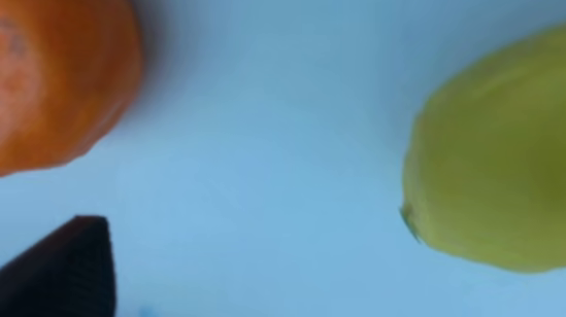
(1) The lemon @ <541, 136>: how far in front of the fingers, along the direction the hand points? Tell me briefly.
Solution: The approach depth from the fingertips to the lemon @ <541, 136> is about 28 mm.
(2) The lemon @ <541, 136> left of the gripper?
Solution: no
